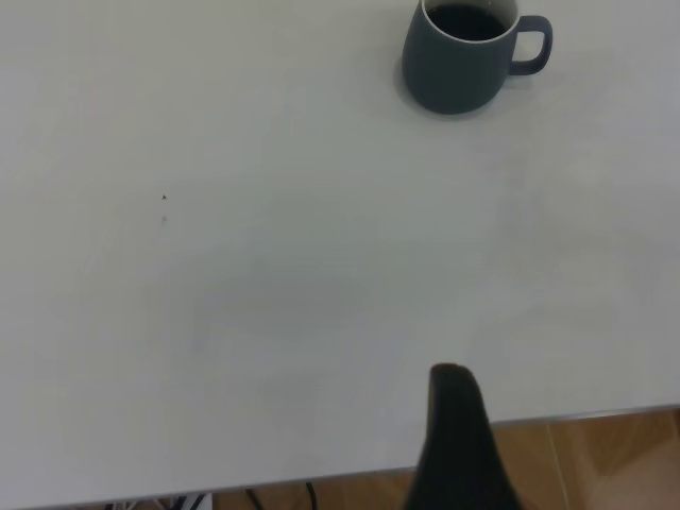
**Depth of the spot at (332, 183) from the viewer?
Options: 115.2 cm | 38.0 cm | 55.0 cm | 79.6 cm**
55.0 cm

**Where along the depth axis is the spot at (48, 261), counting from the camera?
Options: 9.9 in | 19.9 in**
19.9 in

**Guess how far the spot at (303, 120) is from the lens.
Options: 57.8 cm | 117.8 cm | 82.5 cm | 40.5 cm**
57.8 cm

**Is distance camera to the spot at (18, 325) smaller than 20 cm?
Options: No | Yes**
No

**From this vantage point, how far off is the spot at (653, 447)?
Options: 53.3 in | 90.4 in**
53.3 in

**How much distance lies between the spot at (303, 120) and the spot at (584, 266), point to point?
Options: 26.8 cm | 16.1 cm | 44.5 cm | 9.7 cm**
26.8 cm

